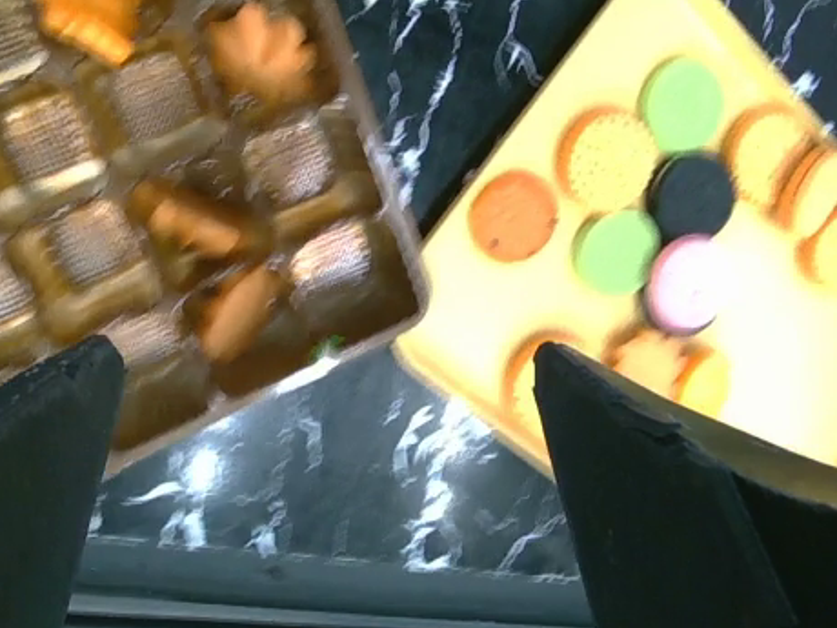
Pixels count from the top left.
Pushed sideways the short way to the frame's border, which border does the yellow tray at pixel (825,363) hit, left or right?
Right.
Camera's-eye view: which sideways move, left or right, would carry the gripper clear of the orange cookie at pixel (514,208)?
Left.
